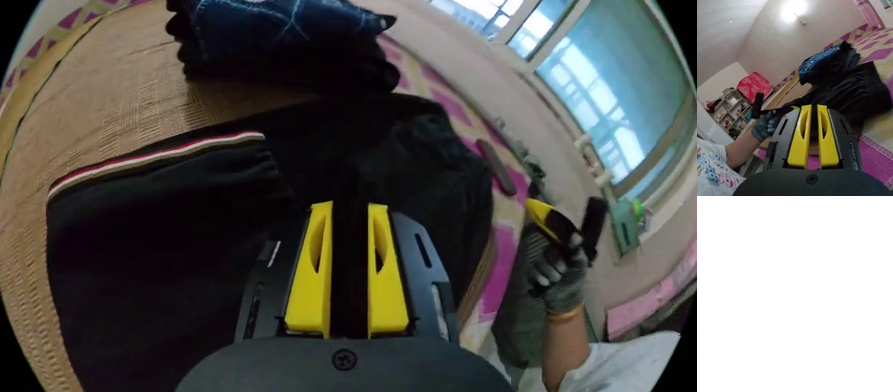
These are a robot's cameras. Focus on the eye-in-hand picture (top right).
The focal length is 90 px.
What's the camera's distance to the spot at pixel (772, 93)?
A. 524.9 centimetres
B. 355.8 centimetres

B

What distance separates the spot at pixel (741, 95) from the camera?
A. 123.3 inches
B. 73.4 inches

A

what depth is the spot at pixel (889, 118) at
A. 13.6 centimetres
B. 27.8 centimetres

A

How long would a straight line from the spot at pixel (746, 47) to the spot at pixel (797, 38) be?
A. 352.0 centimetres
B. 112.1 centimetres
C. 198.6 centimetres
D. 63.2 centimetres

C

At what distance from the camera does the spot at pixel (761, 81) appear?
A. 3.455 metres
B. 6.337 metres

A

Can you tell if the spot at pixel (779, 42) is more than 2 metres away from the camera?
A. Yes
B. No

A

